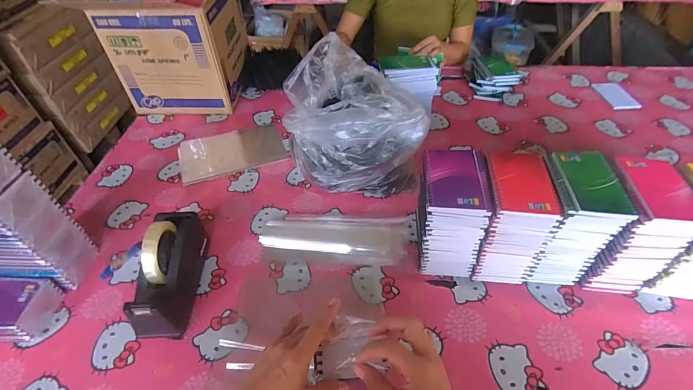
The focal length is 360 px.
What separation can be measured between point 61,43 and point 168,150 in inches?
69.31

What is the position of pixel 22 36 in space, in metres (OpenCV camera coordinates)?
(-1.658, -0.811, 1.822)

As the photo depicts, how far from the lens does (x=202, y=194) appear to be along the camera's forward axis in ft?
2.736

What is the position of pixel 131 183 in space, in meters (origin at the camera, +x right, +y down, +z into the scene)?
(-0.525, -0.027, 0.871)

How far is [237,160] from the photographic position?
1.187 meters

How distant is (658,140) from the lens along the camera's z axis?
0.944 meters

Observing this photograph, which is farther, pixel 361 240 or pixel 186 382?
pixel 361 240

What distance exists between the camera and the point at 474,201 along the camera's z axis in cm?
51.0

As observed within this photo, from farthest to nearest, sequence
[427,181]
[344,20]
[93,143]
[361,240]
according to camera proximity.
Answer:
[93,143] > [344,20] > [361,240] > [427,181]

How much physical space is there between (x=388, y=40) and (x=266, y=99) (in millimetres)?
498

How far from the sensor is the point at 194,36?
0.903 m

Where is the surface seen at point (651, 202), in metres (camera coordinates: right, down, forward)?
(0.436, 0.011, 0.509)

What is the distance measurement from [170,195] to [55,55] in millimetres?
1888

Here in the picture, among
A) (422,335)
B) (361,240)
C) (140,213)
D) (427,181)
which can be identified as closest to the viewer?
(422,335)

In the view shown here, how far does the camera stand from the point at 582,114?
1039 millimetres

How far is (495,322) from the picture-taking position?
60.3 cm

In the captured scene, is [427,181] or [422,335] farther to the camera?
[427,181]

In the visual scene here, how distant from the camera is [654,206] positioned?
50.2 centimetres

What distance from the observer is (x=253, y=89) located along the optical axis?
3.819ft

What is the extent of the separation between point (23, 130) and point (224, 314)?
2.000 metres

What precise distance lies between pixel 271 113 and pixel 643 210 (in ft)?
2.958

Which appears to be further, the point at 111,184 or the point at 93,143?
the point at 93,143

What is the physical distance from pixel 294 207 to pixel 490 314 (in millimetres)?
445
